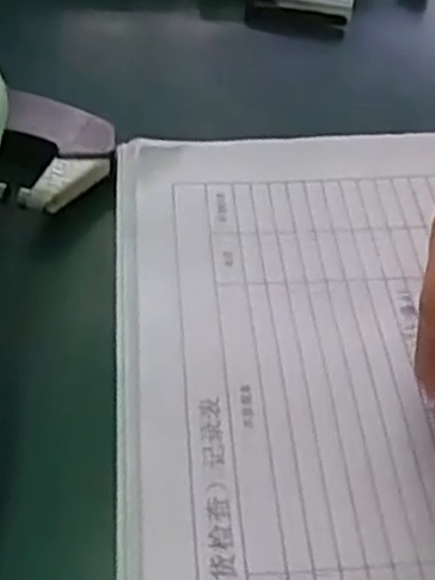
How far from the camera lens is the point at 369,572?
0.642ft

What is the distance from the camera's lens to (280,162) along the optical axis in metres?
0.28

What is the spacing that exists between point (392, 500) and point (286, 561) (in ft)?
0.10

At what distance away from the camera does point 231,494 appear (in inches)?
8.08

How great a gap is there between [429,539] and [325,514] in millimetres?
23

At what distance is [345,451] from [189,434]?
3.8 cm

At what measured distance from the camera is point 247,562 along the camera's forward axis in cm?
19.5

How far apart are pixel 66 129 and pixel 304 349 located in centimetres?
11.2

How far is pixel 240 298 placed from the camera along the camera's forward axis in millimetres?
244

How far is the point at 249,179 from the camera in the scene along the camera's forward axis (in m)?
0.28

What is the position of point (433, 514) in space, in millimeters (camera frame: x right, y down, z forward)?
(49, 50, 205)

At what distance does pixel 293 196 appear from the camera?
0.888 ft

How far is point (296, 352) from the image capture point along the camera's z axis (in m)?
0.23

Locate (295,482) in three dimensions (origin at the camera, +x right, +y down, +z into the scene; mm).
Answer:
(18, 44, 208)

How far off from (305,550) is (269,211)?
10.6 cm

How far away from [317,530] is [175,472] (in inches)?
1.36

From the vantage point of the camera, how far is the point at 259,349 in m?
0.23

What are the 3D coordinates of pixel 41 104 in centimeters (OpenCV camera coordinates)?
(-5.9, -6.2, 28.3)

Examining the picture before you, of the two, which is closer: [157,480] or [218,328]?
[157,480]
